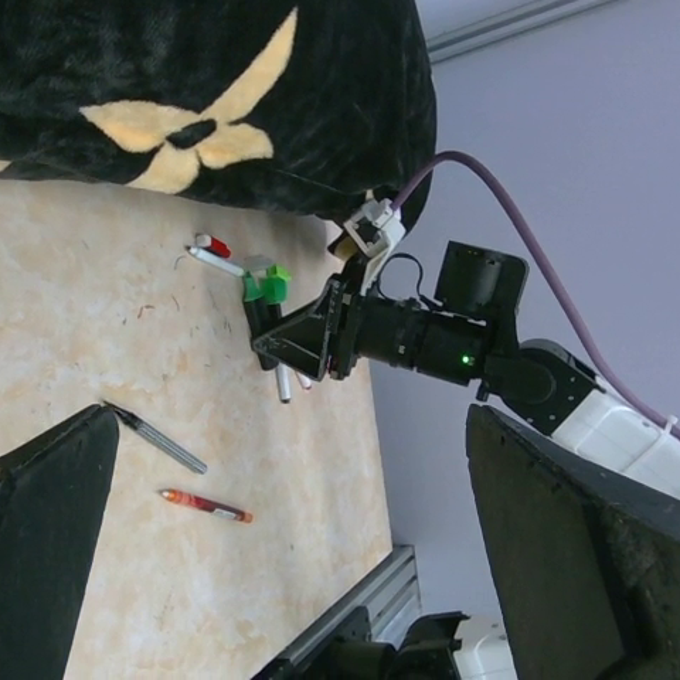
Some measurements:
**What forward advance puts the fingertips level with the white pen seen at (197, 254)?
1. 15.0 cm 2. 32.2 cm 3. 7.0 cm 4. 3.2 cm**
2. 32.2 cm

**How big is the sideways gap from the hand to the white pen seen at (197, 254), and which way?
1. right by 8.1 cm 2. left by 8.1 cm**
2. left by 8.1 cm

